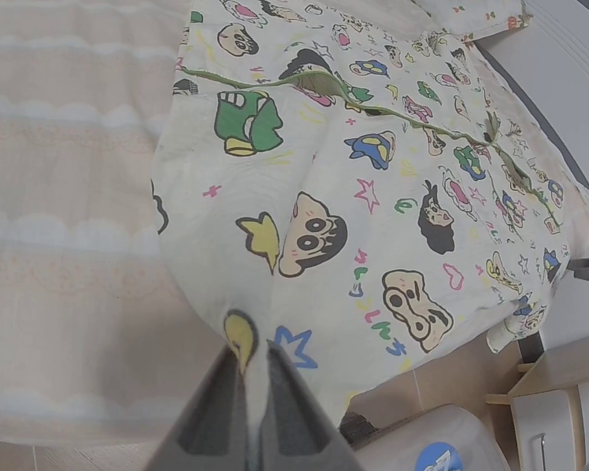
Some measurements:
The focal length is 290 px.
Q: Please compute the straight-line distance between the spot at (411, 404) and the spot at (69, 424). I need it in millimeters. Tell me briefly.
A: Looks like 752 mm.
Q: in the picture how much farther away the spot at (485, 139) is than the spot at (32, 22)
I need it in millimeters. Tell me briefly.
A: Roughly 231 mm farther from the camera.
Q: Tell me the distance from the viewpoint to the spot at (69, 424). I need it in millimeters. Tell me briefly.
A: Roughly 85 mm from the viewpoint.
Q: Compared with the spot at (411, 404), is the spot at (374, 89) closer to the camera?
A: yes
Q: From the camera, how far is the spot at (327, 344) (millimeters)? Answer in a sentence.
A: It's about 123 mm away.
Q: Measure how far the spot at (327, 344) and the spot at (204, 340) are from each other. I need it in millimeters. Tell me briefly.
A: roughly 53 mm
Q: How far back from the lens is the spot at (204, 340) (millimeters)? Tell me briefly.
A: Close to 120 mm.
